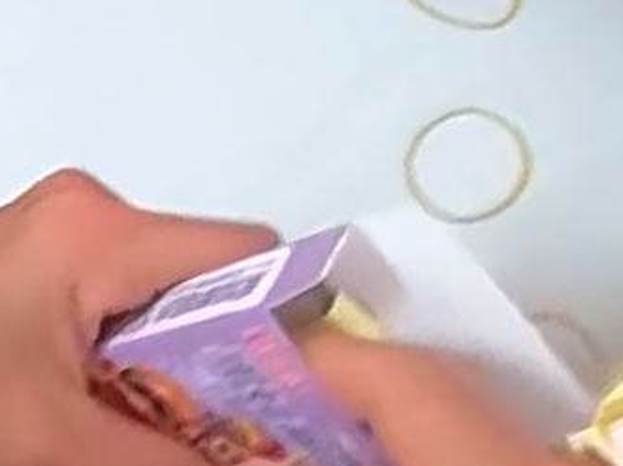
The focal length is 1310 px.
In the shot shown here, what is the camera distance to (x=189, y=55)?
48.6 centimetres

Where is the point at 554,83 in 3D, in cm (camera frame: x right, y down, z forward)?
(8.7, -5.4, 48.1)

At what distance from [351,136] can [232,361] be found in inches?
8.54

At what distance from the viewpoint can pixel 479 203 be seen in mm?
472

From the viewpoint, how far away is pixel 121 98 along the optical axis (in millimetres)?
488

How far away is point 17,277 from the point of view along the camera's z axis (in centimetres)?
28.7

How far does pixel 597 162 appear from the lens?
475mm

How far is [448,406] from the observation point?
240 millimetres

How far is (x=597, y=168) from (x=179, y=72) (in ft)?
0.510

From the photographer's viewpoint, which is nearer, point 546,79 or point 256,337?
point 256,337

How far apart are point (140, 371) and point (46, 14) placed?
8.92 inches

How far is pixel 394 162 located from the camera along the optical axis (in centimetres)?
47.5

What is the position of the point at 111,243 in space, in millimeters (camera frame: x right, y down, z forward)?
(-44, 2, 286)

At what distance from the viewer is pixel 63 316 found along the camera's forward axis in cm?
28.7

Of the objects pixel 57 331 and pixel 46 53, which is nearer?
pixel 57 331

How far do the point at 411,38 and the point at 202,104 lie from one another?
81mm

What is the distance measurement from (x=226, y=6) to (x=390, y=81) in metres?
0.067

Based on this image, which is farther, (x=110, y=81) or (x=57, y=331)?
(x=110, y=81)

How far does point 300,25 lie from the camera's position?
1.583ft

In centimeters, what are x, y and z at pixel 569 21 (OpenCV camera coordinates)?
(9.4, -7.8, 48.7)
